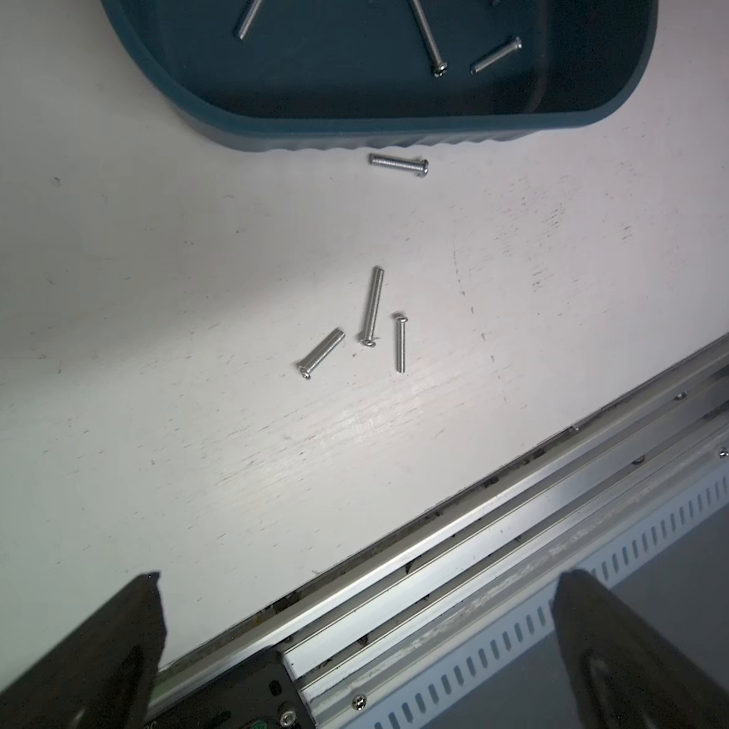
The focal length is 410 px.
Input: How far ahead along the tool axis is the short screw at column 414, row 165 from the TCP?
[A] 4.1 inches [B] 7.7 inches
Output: B
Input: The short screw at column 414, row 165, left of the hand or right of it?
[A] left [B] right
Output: B
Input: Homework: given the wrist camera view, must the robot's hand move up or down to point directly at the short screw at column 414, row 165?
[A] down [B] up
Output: B
